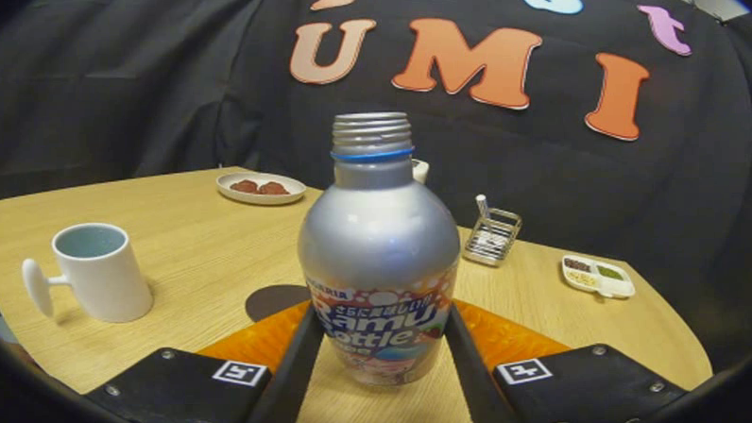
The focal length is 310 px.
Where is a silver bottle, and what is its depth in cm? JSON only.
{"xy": [378, 242], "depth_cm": 9.8}
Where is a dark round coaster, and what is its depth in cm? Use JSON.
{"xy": [267, 301], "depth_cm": 28.7}
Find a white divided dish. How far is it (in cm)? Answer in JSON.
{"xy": [597, 277], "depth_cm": 47.1}
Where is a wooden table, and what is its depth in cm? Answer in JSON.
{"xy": [197, 262], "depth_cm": 33.0}
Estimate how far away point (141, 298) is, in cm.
20.3
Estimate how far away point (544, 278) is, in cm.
47.2
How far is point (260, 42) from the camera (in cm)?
90.5
